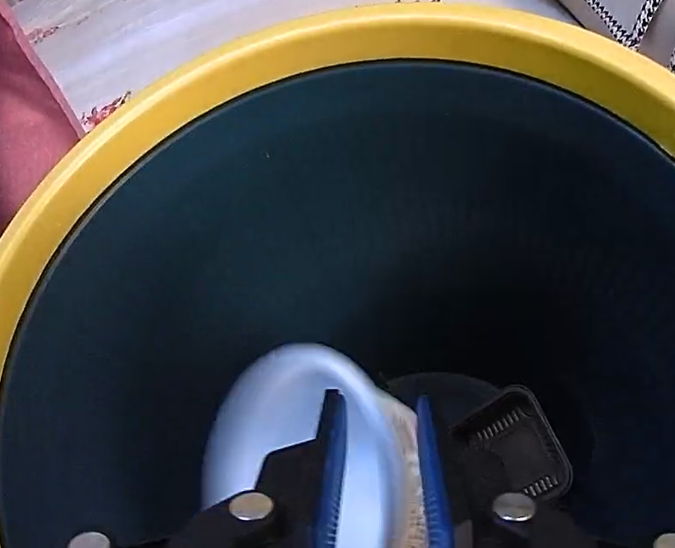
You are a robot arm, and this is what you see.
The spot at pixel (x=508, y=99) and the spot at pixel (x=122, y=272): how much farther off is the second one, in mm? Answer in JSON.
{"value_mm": 24}
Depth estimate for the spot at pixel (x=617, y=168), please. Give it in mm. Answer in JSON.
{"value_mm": 131}
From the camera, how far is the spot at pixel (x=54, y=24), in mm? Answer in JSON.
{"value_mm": 1503}
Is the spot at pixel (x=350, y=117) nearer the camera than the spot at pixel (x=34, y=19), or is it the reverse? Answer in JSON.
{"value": "spot at pixel (x=350, y=117)"}
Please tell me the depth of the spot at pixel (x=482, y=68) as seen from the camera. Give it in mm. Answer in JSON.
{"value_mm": 145}
